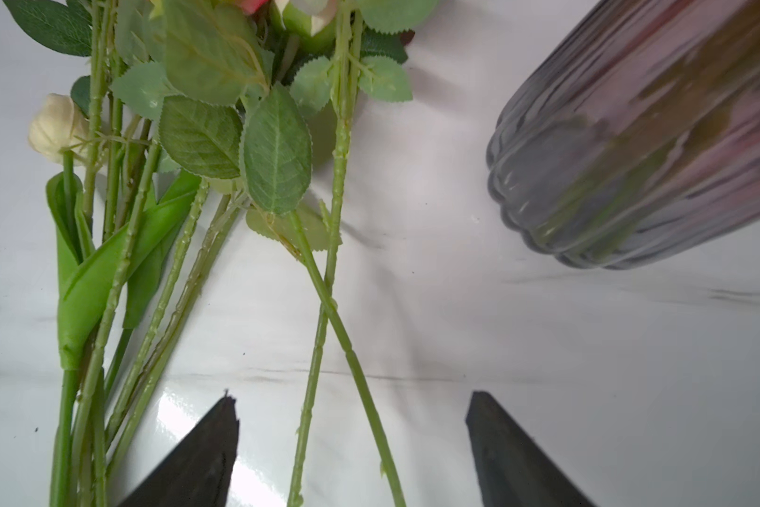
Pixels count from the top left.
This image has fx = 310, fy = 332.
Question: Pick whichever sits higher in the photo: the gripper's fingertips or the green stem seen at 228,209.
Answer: the green stem seen at 228,209

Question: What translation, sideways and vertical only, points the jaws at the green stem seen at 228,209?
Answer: left by 7.3 centimeters, then up by 2.1 centimeters

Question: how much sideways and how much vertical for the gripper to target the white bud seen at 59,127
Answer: left by 18.0 centimeters, then up by 5.9 centimeters

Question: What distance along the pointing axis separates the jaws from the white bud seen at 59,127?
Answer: 13.6 centimeters

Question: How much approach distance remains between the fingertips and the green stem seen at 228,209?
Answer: 10.8 centimeters

